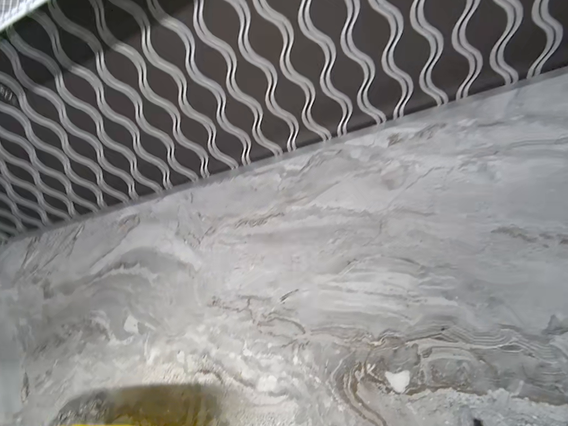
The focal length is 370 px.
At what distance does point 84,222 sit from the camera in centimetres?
71.1

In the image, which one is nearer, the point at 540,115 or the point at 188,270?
the point at 540,115

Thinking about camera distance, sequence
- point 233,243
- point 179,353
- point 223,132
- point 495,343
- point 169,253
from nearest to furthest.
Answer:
1. point 495,343
2. point 179,353
3. point 233,243
4. point 169,253
5. point 223,132

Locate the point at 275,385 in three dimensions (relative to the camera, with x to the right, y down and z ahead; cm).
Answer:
(-0.9, 16.5, 36.2)

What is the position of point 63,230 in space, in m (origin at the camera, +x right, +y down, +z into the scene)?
(-0.436, 0.035, 0.726)

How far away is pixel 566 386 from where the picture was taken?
26.6 centimetres

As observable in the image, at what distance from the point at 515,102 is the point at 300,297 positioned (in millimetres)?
328

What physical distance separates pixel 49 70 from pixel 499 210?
61.0cm

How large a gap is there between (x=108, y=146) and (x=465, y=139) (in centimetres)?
54.9

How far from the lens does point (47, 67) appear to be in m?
0.543

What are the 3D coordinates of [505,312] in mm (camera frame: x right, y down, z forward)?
(191, 82, 312)

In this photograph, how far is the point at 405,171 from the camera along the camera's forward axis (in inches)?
17.66

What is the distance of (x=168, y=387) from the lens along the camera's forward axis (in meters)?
0.414

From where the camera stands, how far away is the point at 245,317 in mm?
425

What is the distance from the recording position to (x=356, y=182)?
471 millimetres

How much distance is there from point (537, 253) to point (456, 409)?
5.96 inches

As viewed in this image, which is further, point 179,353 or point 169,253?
point 169,253

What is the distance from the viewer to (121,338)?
1.605 ft

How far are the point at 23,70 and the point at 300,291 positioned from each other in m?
0.502

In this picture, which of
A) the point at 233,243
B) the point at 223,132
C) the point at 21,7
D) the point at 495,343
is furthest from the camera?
the point at 223,132

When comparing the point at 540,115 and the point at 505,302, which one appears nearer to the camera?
the point at 505,302

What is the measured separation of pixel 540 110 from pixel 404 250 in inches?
8.44

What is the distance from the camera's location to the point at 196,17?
1.544 feet
